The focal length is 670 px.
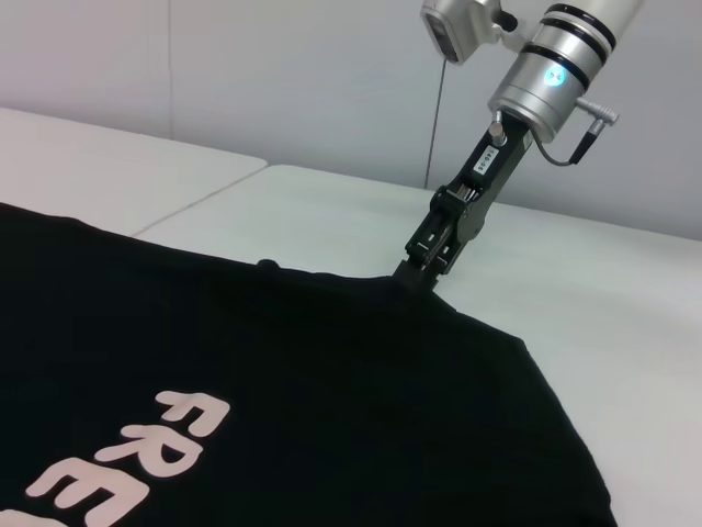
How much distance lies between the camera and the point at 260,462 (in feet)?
1.142

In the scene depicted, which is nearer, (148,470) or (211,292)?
(148,470)

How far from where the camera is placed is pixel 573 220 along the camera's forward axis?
2.573 feet

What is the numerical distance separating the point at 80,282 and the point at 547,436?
0.350 m

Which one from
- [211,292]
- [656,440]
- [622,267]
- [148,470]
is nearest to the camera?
[148,470]

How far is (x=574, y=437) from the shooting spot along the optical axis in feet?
1.266

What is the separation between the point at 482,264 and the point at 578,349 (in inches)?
6.08

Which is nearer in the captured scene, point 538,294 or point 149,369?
point 149,369

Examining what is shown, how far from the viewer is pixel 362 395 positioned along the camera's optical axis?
410 millimetres

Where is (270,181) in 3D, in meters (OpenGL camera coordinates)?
(-0.087, 0.101, -0.789)

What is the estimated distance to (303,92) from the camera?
0.855 m

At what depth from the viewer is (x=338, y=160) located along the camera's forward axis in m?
0.876

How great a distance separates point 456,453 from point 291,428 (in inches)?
3.64

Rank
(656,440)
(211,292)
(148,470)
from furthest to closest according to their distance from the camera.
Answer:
(211,292), (656,440), (148,470)

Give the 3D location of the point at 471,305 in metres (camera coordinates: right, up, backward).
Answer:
(0.104, -0.032, -0.547)

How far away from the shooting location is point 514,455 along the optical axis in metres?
0.369

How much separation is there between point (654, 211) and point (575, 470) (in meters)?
0.528

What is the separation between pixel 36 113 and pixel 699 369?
2.942 feet

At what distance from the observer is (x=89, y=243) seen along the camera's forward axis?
0.571m

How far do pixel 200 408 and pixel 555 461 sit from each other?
0.200 meters

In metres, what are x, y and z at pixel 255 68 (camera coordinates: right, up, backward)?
(-0.114, 0.255, -0.860)

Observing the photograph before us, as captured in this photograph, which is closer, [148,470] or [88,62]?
[148,470]

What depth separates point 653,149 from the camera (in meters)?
0.771
